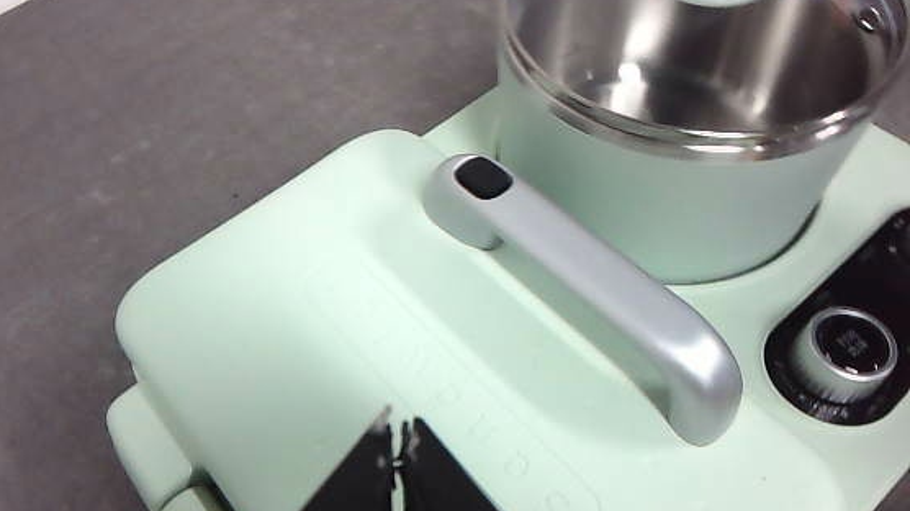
remaining end effector advance to the grey cover handle at x=591, y=298? Write 'can't see it' for anything that's not in the picture. Roughly 0.130 m
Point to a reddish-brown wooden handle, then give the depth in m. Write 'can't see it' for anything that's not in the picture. can't see it
